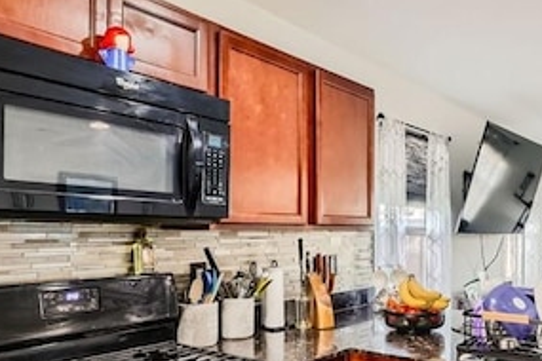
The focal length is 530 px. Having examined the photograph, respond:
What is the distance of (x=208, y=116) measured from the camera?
73.0 inches

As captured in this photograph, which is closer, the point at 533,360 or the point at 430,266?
the point at 533,360

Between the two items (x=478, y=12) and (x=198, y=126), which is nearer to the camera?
(x=198, y=126)

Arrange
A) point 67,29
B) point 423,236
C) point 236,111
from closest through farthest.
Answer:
point 67,29 → point 236,111 → point 423,236

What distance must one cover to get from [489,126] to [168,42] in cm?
252

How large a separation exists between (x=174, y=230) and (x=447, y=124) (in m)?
2.63

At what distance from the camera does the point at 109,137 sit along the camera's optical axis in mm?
1618

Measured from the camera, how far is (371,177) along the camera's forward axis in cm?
280

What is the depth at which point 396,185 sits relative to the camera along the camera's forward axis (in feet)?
11.1

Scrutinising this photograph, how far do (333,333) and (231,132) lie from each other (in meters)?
0.97

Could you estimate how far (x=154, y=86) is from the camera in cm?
171

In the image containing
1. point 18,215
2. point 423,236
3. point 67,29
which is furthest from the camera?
point 423,236

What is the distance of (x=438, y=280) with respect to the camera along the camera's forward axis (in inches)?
146

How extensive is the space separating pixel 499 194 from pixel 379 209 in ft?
4.49

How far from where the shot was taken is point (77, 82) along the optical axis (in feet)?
5.07

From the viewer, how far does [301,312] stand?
95.6 inches

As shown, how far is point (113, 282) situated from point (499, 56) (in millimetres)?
2383

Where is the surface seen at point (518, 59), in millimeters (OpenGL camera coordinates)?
(1464, 711, -3006)

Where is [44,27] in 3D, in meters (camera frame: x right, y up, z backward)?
(-0.60, 0.41, -1.67)

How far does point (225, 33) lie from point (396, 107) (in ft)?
5.56

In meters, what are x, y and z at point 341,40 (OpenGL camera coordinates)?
(0.40, 0.74, -2.92)

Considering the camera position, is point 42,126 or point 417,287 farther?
point 417,287

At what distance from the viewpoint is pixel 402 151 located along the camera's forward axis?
345 centimetres
